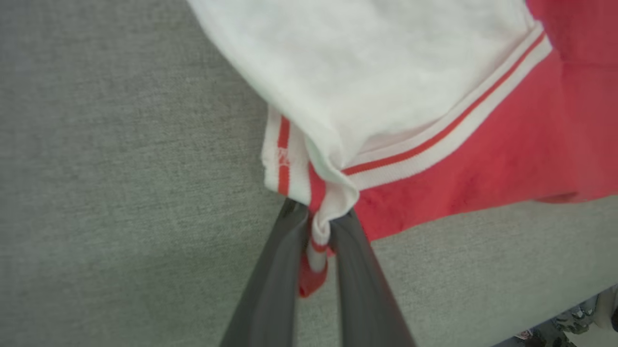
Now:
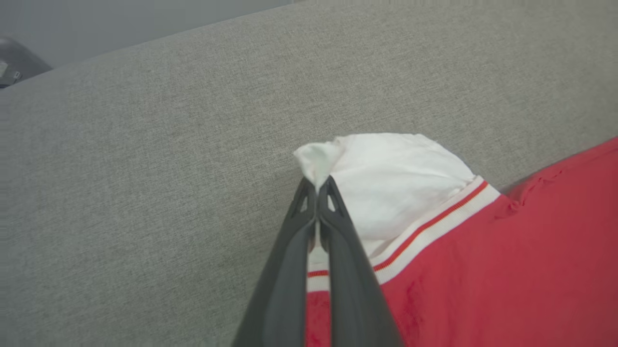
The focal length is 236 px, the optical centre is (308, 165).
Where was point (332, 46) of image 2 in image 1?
out of view
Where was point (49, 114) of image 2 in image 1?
out of view
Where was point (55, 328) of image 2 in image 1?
out of view
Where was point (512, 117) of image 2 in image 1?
out of view
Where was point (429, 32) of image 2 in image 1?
out of view
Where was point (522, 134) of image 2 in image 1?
out of view
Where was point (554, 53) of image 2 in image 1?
out of view
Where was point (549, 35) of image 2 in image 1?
out of view
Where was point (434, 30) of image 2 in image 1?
out of view
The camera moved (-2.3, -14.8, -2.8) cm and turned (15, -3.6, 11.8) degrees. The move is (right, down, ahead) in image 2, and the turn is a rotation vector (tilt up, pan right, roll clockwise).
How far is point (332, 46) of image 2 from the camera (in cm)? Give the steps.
In image 1: out of view, so can't triangulate
Depth ≈ 20.6 cm
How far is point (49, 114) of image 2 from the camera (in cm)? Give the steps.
In image 1: out of view, so can't triangulate
Depth ≈ 17.3 cm
